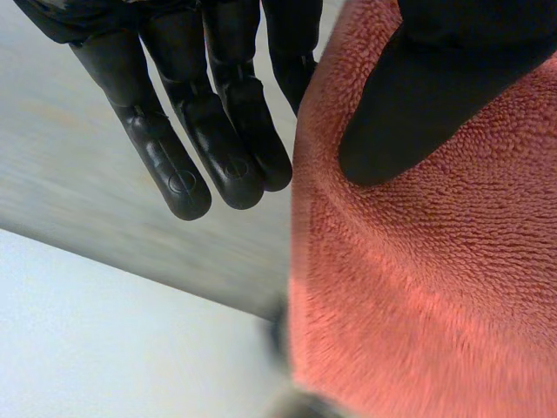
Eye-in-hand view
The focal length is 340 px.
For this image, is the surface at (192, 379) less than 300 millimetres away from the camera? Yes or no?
no
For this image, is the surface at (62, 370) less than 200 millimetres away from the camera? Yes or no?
no
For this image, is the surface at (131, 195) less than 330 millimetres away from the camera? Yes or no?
no
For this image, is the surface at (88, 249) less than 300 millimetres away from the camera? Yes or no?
no
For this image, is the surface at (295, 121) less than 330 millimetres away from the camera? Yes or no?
no
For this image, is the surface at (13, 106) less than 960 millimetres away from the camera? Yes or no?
yes
